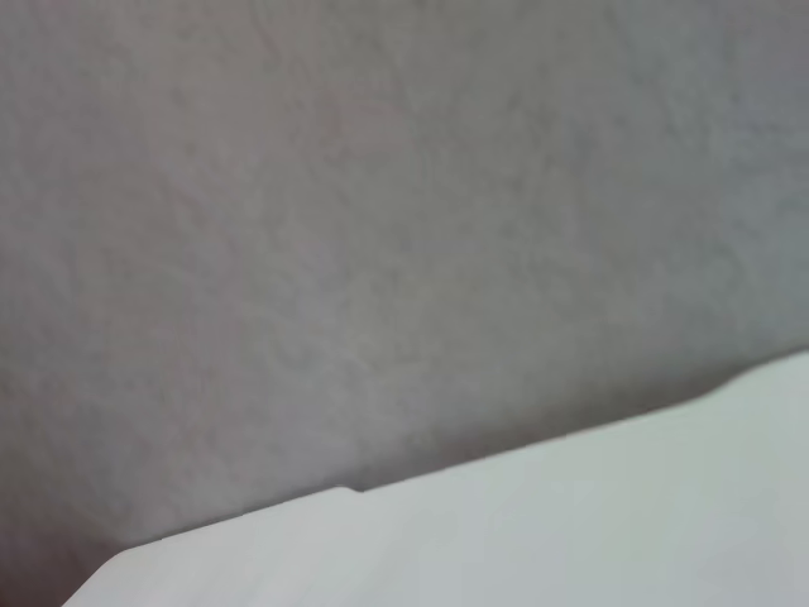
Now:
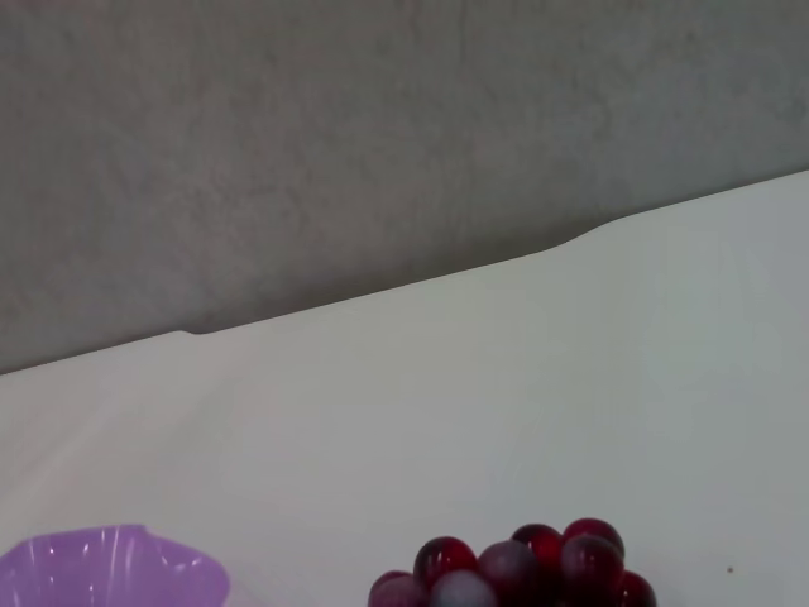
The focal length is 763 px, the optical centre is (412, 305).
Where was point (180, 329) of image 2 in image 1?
[341, 484]
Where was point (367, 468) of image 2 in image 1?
out of view
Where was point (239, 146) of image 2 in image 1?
[382, 320]
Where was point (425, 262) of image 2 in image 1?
[565, 410]
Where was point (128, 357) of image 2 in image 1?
[296, 513]
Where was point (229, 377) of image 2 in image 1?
[391, 539]
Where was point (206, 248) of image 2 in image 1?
[358, 410]
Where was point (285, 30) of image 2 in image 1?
[415, 222]
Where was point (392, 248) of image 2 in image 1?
[532, 399]
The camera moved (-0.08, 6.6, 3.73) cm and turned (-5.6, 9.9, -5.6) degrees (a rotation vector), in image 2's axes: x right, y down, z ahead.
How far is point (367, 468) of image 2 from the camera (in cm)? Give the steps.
Match in image 1: out of view, so can't triangulate
Estimated depth ~ 41.8 cm
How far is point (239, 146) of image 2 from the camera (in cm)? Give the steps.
Match in image 1: (382, 320)
Lens distortion: small
Without the rotation = (382, 320) rotated by (5.6, -9.9, 5.6) degrees = (250, 235)
Disparity in y = 235 - 146 = 89 px
Pixels from centre = 235 - 305 = -70 px
Depth = (focal length * move down - pixels from centre * move ahead) / disparity = (763 * 6.6 - (-70) * 3.73) / 89 = (5035.8 - (-261.1)) / 89 = 5296.9 / 89 = 59.5 cm
